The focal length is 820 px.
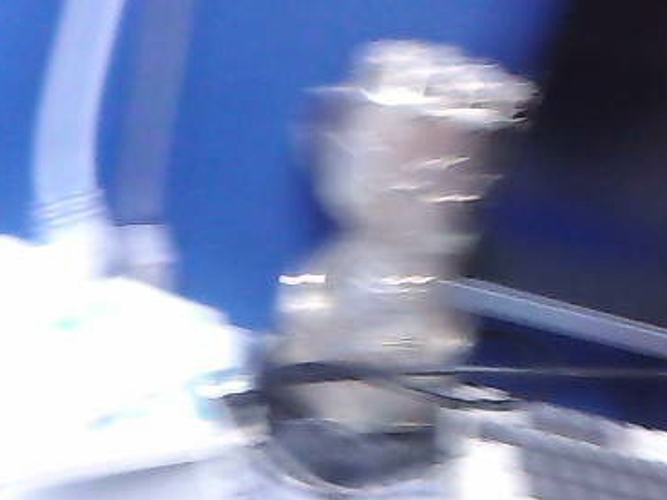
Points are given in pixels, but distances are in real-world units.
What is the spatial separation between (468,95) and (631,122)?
0.339ft

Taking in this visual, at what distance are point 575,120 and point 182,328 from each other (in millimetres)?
258

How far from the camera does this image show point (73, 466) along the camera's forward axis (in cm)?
31.9

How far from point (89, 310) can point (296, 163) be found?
253 mm

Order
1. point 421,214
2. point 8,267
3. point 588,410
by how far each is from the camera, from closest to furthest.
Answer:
point 8,267 < point 421,214 < point 588,410

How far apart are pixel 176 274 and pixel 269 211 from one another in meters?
0.103

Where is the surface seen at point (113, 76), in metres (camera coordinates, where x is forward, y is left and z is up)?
(0.512, 0.139, 0.110)

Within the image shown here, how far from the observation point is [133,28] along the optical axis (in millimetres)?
519

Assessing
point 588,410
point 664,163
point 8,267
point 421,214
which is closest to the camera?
point 8,267

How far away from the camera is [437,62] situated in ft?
1.649

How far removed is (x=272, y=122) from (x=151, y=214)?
13.1 centimetres

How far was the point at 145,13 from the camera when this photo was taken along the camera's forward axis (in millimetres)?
533

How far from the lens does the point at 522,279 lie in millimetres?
456

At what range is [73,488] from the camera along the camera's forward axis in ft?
1.673

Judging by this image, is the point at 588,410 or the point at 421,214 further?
the point at 588,410

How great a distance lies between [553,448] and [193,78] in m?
0.363

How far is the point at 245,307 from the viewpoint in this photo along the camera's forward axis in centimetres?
67.2

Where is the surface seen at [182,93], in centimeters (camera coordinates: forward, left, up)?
(60.4, 11.2, 11.7)

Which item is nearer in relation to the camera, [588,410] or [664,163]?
[664,163]

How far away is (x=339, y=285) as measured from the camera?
1.757ft

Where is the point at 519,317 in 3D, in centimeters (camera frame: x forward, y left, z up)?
(47.0, -10.4, -3.8)

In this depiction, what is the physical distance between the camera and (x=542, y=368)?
2.014ft

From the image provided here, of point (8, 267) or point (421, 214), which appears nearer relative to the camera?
point (8, 267)
